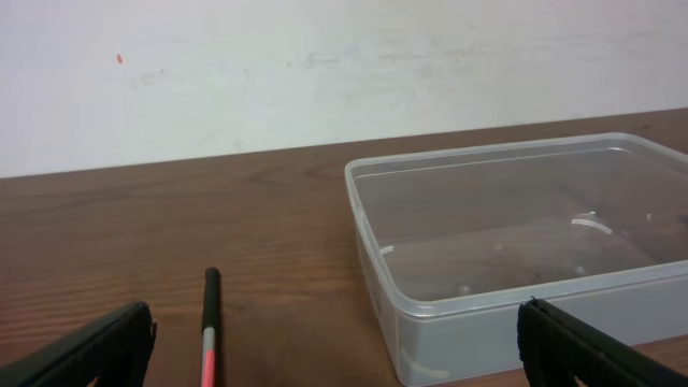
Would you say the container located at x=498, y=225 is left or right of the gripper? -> Right.
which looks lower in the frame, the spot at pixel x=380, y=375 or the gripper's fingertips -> The spot at pixel x=380, y=375.
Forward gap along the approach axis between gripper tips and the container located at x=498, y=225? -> 278 millimetres.
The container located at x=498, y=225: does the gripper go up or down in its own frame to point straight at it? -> Down.
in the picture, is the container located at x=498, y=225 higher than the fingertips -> Yes.
